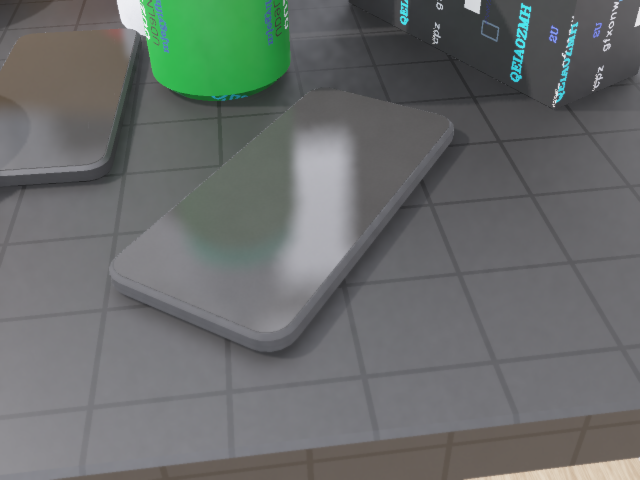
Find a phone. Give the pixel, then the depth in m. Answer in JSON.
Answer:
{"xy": [283, 218], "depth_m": 0.271}

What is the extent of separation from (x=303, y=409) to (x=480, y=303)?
73 millimetres

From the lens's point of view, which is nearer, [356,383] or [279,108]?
[356,383]

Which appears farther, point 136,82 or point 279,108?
point 136,82

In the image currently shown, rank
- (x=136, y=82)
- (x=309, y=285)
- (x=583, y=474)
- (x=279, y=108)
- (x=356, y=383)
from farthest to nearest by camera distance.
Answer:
(x=583, y=474)
(x=136, y=82)
(x=279, y=108)
(x=309, y=285)
(x=356, y=383)

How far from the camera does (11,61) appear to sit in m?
0.38

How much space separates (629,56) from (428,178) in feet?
0.44

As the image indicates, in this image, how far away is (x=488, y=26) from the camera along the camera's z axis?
358 mm

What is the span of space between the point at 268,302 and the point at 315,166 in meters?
0.08

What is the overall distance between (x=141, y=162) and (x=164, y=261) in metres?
0.08

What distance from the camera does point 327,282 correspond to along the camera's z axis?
0.802 feet

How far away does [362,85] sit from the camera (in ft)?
1.20

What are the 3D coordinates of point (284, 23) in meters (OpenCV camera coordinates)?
(-0.017, -0.105, 0.353)

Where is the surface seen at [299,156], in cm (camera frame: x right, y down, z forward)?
(-0.9, -3.5, 30.3)

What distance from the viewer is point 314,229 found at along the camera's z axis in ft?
0.87

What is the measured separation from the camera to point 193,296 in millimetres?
240

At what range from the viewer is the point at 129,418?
213 millimetres

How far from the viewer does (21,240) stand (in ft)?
0.91
